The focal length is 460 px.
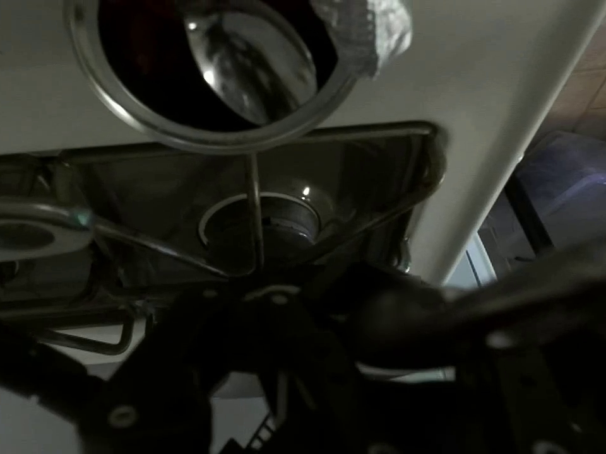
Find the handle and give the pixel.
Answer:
(20,212)

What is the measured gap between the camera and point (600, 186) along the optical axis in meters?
1.432

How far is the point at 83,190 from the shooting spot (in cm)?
27.0

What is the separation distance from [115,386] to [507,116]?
236mm

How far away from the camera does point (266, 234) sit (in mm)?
305

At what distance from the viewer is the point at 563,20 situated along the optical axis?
0.686 feet

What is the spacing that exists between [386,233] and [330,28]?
21.4 centimetres

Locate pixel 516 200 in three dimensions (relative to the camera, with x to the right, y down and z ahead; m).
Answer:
(0.653, -0.083, 1.484)

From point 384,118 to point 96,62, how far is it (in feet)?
0.501

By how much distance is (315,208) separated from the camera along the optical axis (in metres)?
0.324

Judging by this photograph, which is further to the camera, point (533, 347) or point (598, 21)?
point (598, 21)

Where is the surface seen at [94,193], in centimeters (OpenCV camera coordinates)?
(-13.2, -2.1, 28.5)

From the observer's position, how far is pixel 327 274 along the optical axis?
5.62 inches

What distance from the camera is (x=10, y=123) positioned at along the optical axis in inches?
8.52

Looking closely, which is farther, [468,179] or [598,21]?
[468,179]

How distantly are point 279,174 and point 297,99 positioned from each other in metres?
0.141

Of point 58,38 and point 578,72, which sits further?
point 578,72

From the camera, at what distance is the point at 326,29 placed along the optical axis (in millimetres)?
135
